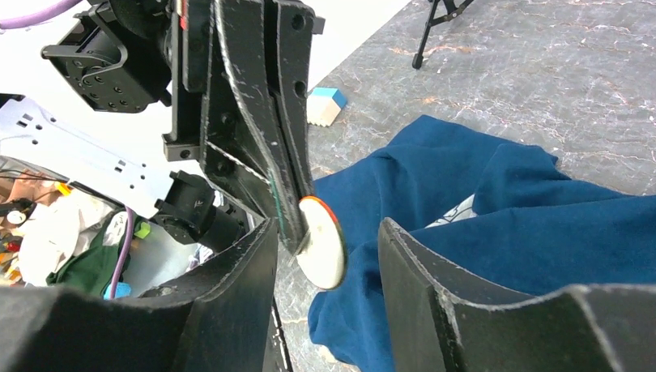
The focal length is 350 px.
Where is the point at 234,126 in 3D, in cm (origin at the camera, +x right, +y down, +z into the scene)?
(-5.2, -3.3, 19.4)

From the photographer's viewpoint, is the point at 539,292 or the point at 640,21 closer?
the point at 539,292

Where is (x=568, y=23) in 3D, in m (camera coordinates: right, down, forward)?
(0.301, -0.204, 0.430)

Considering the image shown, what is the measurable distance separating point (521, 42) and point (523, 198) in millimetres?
265

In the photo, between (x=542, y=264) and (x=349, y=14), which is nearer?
(x=542, y=264)

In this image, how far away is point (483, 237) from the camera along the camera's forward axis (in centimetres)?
27.9

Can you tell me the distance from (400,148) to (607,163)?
201mm

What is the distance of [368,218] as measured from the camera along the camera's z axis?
421 mm

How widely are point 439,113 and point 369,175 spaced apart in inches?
5.42

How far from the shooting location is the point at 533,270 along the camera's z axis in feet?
0.879

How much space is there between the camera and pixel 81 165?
1.367 ft

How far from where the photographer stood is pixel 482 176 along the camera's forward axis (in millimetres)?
341

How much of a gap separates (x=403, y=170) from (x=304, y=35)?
266 mm

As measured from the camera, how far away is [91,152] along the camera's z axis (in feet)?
1.392

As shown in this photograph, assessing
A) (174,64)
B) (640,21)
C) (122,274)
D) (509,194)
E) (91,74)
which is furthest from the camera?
(122,274)

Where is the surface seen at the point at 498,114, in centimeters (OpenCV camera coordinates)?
(20.6, -8.6, 41.9)

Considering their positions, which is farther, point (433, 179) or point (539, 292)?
point (433, 179)

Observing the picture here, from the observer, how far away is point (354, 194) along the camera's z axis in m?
0.448

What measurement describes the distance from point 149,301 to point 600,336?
0.063 meters

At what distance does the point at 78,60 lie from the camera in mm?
253

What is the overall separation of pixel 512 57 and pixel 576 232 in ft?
0.945

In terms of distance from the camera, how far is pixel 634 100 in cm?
33.4

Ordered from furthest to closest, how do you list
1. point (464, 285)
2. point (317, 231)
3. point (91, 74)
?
point (91, 74)
point (317, 231)
point (464, 285)
